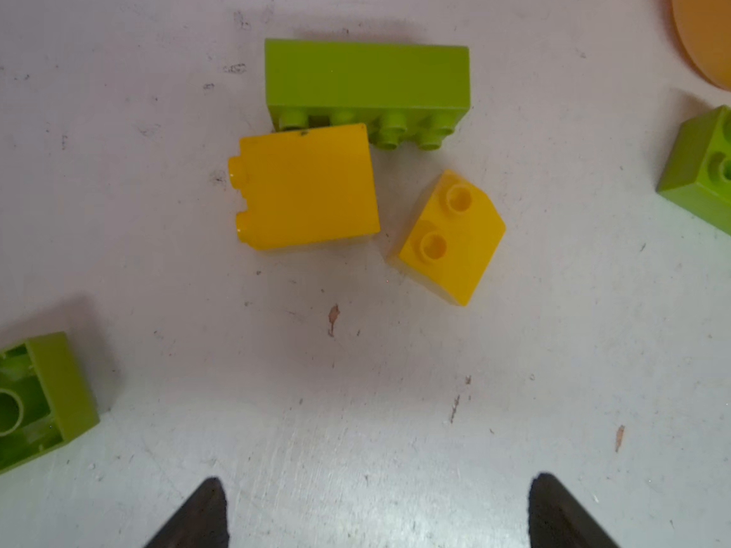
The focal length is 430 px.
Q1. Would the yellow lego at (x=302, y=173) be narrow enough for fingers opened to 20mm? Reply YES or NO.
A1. NO.

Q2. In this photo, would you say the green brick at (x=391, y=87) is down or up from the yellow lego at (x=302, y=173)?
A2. up

